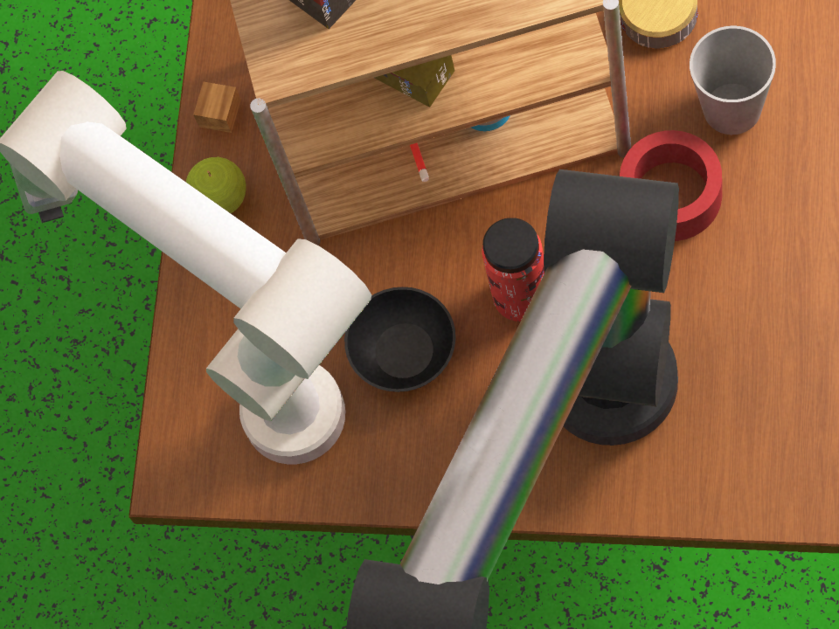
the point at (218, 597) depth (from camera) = 3.1m
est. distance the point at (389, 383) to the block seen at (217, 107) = 0.4m
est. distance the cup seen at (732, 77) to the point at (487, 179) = 0.3m
